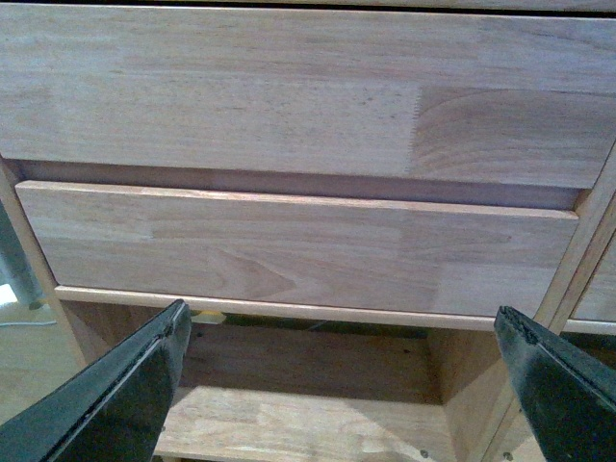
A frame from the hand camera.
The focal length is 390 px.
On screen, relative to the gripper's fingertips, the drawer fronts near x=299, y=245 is higher.
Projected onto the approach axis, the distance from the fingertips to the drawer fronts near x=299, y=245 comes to 10.1in.
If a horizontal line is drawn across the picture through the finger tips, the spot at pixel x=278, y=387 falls below it.
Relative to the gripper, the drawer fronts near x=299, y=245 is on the left.
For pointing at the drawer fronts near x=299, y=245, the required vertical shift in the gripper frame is down.
